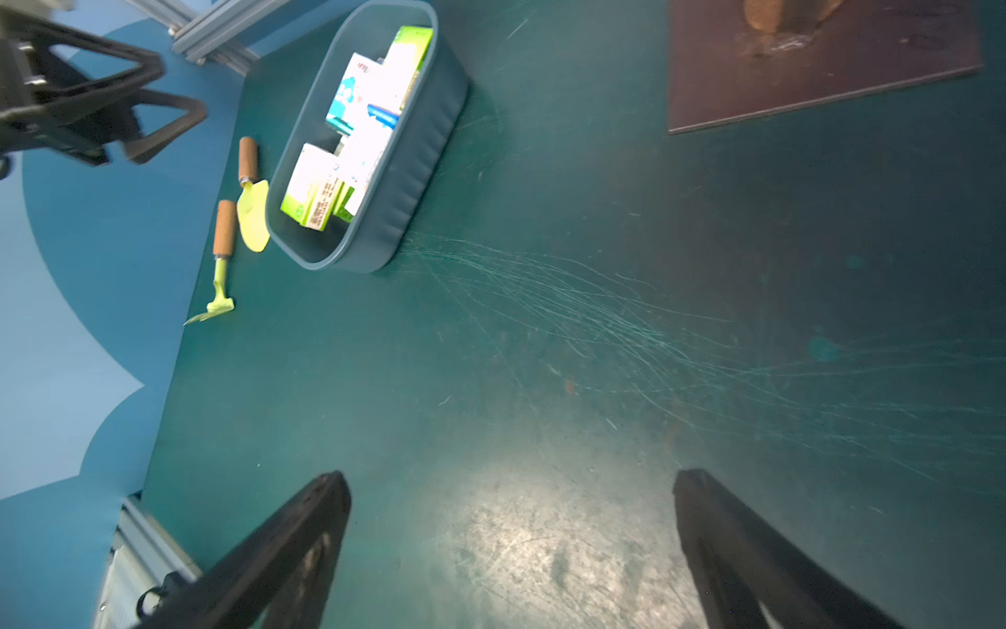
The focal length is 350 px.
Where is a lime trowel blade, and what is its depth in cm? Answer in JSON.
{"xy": [253, 197], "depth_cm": 51.4}
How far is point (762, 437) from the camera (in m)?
0.193
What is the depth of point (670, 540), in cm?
20.4
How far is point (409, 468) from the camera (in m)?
0.302
